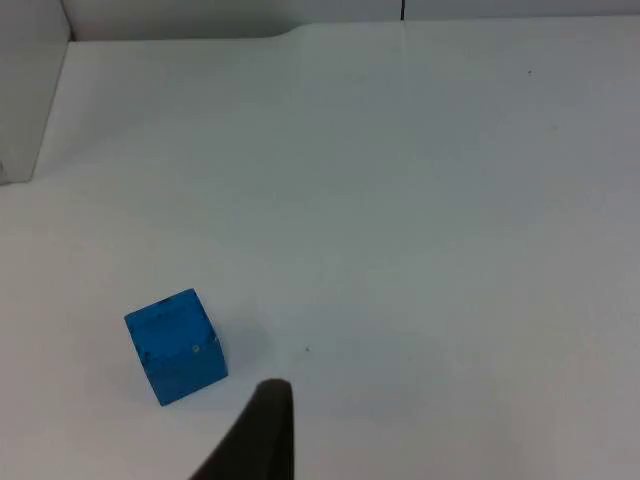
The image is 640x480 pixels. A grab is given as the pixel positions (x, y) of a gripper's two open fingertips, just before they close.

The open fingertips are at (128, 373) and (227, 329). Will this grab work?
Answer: Yes

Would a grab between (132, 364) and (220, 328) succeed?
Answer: Yes

